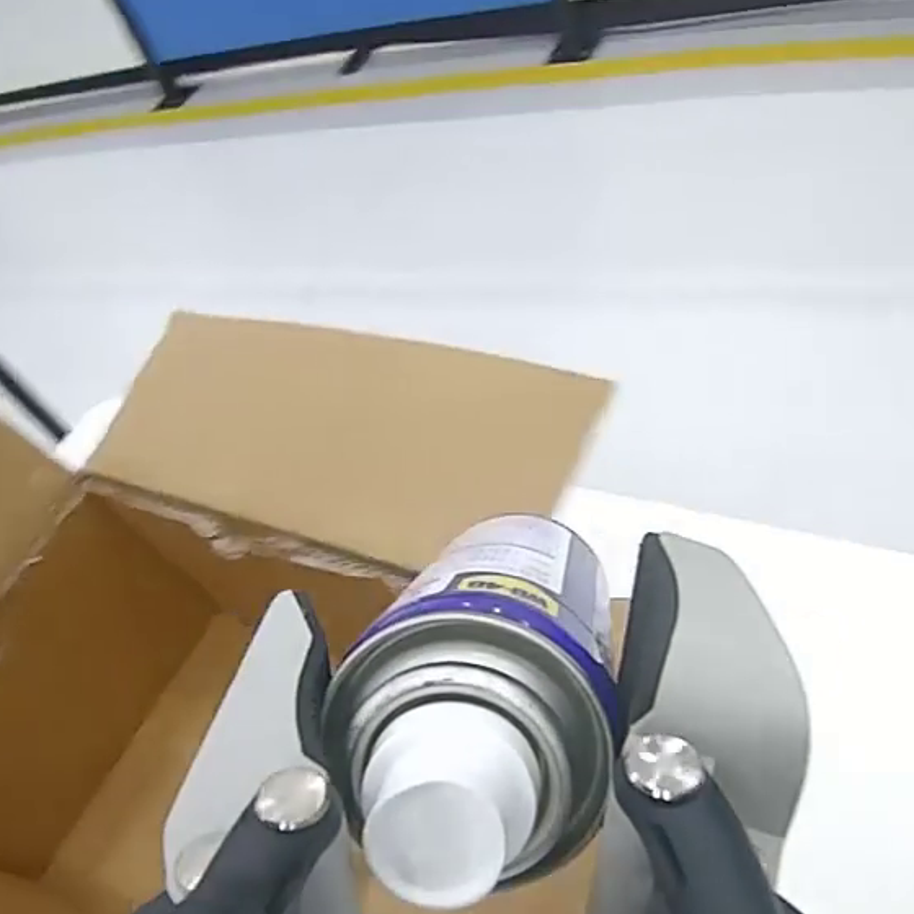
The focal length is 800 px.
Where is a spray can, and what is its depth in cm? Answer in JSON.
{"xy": [503, 638], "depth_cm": 10.2}
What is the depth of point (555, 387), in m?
0.38
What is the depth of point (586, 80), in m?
2.05
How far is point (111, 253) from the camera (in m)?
2.11
